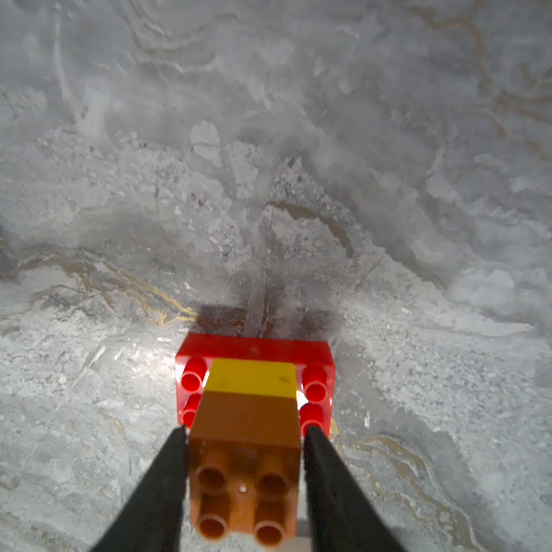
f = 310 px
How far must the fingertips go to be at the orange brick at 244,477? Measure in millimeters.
13
